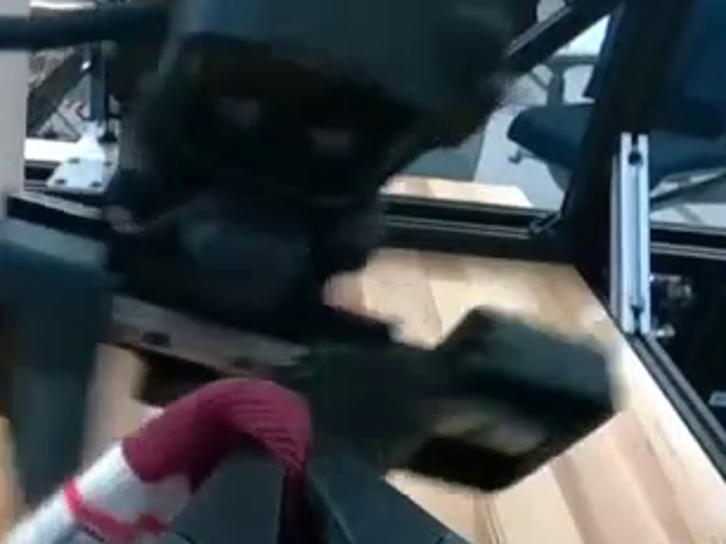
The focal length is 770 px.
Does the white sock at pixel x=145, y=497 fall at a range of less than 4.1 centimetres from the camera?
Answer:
No.
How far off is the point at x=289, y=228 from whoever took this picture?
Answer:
16.3 centimetres.
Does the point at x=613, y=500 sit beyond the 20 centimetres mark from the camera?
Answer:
Yes.
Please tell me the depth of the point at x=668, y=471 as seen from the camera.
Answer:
43.8 centimetres.
